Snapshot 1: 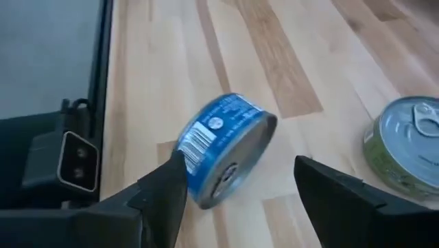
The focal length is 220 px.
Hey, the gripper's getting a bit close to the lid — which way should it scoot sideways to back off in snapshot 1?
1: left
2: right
1
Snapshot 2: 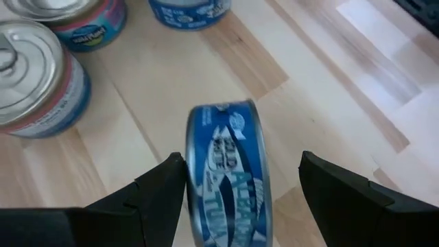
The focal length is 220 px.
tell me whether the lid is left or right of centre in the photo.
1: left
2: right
1
